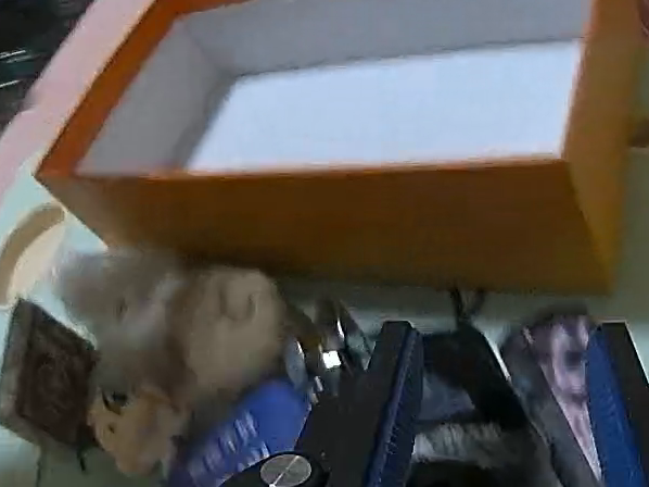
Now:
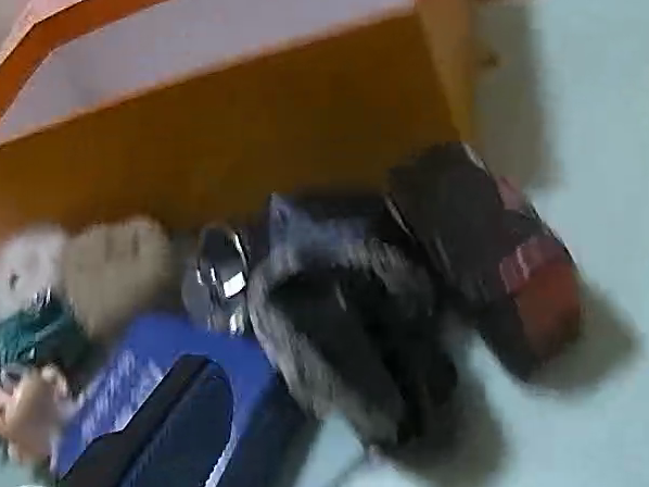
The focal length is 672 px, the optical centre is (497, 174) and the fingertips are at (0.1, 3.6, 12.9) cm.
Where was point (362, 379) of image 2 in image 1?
out of view
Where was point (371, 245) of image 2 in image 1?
[474, 433]
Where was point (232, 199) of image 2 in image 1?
[352, 269]
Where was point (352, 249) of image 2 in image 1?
[452, 440]
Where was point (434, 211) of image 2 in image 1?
[543, 385]
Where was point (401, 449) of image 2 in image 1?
out of view
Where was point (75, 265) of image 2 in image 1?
[186, 317]
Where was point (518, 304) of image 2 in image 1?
out of view
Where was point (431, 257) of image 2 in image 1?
[531, 425]
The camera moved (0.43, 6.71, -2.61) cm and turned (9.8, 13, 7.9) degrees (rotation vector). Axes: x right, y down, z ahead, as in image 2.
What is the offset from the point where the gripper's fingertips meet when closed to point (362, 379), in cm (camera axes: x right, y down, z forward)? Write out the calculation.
In image 1: out of view, so can't triangulate
Estimated depth ≈ 12.9 cm
Right of the camera ≈ -2.7 cm
Down from the camera ≈ 4.1 cm
Offset = (right, down, depth) - fingertips = (-2.7, 4.1, 12.9) - (0.1, 3.6, 12.9) = (-2.8, 0.5, 0.0) cm
If I closed now, would that point be between the fingertips? maybe
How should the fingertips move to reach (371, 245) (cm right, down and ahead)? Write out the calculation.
In image 1: (474, 433)
Lens distortion: noticeable, but triangulation still works here
Corrected for the turn = (474, 433) rotated by (-9.8, -13, -7.9) degrees = (358, 598)
Parallax in y = 598 - 245 = 353 px
Pixels from centre = 598 - 174 = 424 px
Depth = (focal length * move down - pixels from centre * move ahead) / parallax = (672 * 6.71 - 424 * (-2.61)) / 353 = (4509.12 - (-1106.64)) / 353 = 5615.76 / 353 = 15.9 cm
Right of the camera = (x - centre x) * depth / focal length = (371 - 497) * 15.9 / 672 = -3.0 cm
Down from the camera = (y - centre y) * depth / focal length = (245 - 174) * 15.9 / 672 = 1.7 cm
Offset = (right, down, depth) - fingertips = (-3.0, 1.7, 15.9) - (0.1, 3.6, 12.9) = (-3.1, -1.9, 3.0) cm
If I closed now, would that point be between the fingertips? no
